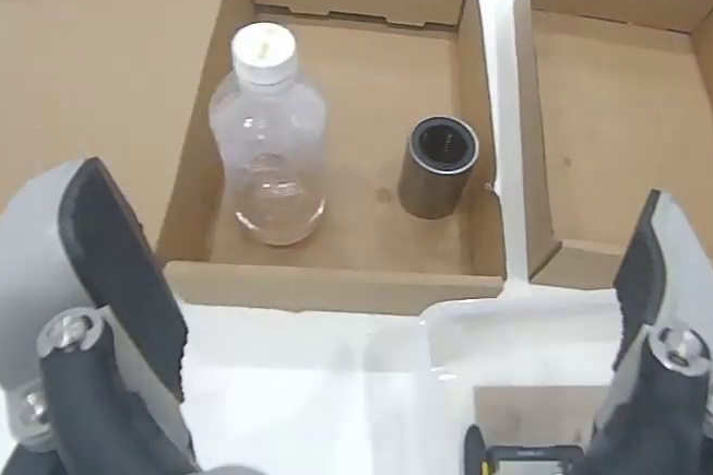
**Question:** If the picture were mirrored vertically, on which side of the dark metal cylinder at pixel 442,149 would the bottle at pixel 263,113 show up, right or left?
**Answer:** left

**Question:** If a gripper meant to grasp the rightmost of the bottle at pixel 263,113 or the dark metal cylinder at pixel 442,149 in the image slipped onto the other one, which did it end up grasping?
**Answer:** the bottle

